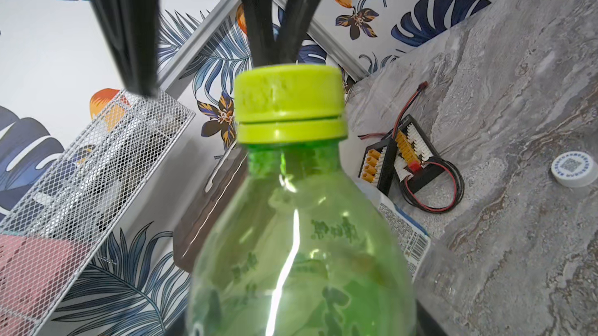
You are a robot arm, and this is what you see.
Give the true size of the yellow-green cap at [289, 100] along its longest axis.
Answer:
Roughly 2.9 cm at its longest.
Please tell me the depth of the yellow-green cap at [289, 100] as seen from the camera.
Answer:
About 6.7 cm from the camera.
